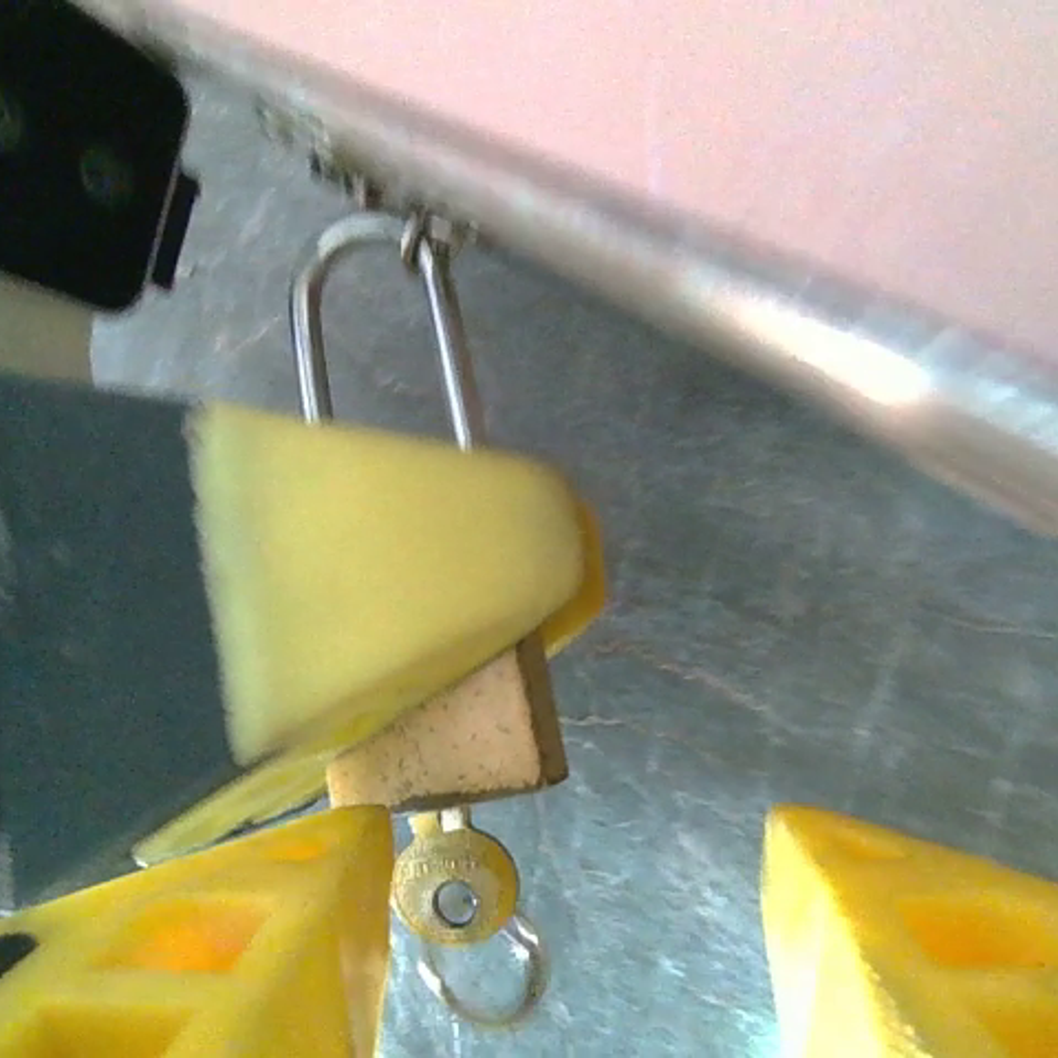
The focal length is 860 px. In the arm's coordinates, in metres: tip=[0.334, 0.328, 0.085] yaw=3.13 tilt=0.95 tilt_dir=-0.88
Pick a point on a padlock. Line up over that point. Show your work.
Padlock: pixel (455, 746)
Where the gripper would land: (844, 800)
Offset right in the image: about -0.012 m
Offset up in the image: about 0.011 m
Image right, in the arm's axes = (cos(yaw), sin(yaw)) = (cos(3.13), sin(3.13)) = (-1.000, 0.012)
Image up, in the arm's axes = (-sin(yaw), cos(yaw)) = (-0.012, -1.000)
Move = offset right * image right + offset up * image up = -0.012 * (-1.000, 0.012) + 0.011 * (-0.012, -1.000) = (0.012, -0.011) m
Target = tip + move = (0.334, 0.328) + (0.012, -0.011) = (0.346, 0.317) m
Length of the move = sqrt(0.012^2 + (-0.011)^2) = 0.016 m
Already lined up (within 0.02 m)? 0.016 < 0.02, so yes
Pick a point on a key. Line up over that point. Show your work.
Key: pixel (455, 891)
Where the gripper would land: (844, 800)
Offset right in the image: about -0.019 m
Offset up in the image: about -0.007 m
Image right, in the arm's axes = (cos(yaw), sin(yaw)) = (cos(3.13), sin(3.13)) = (-1.000, 0.012)
Image up, in the arm's axes = (-sin(yaw), cos(yaw)) = (-0.012, -1.000)
Move = offset right * image right + offset up * image up = -0.019 * (-1.000, 0.012) + (-0.007) * (-0.012, -1.000) = (0.019, 0.007) m
Target = tip + move = (0.334, 0.328) + (0.019, 0.007) = (0.353, 0.335) m
Length of the move = sqrt(0.019^2 + 0.007^2) = 0.02025 m
Already lined up (within 0.02 m)? 0.02025 >= 0.02, so no
